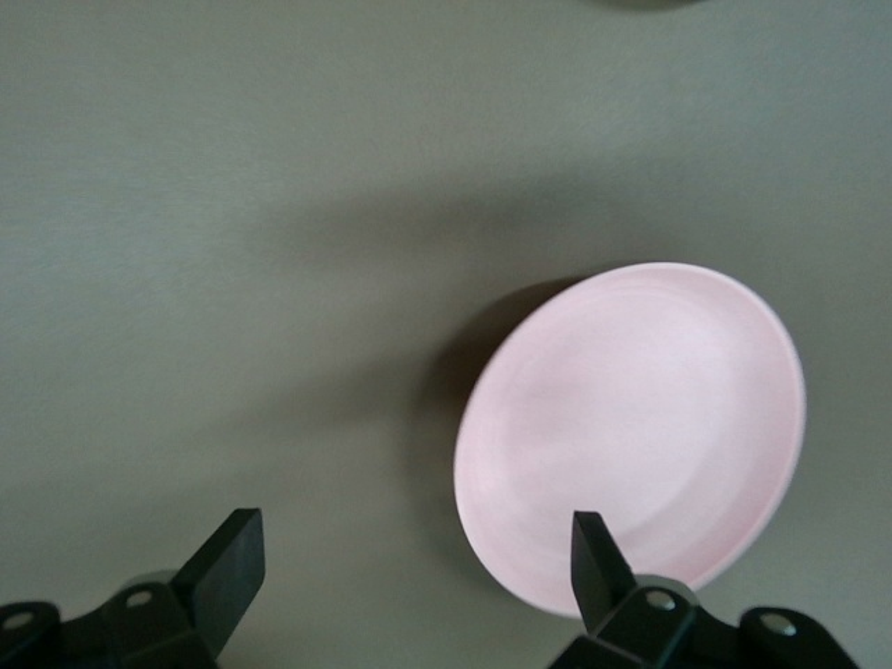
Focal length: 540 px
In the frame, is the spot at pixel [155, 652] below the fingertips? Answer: yep
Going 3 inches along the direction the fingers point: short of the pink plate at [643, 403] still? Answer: yep
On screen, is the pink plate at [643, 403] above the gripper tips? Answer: yep
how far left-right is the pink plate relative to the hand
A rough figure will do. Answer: 5 inches to the right
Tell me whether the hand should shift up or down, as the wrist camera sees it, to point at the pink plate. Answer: up
